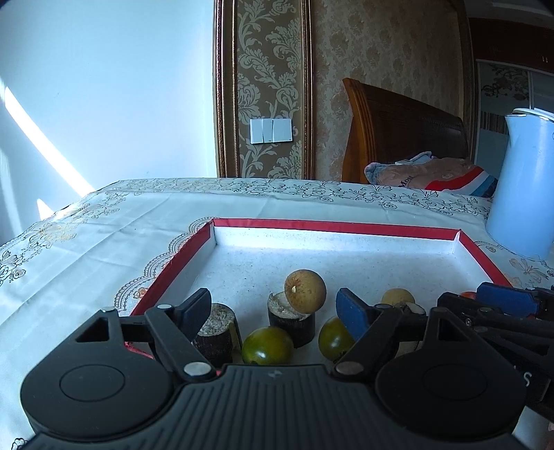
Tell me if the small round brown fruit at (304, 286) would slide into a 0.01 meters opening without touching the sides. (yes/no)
no
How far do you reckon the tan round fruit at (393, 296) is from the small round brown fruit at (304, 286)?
0.081 meters
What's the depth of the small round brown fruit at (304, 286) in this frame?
0.162 meters
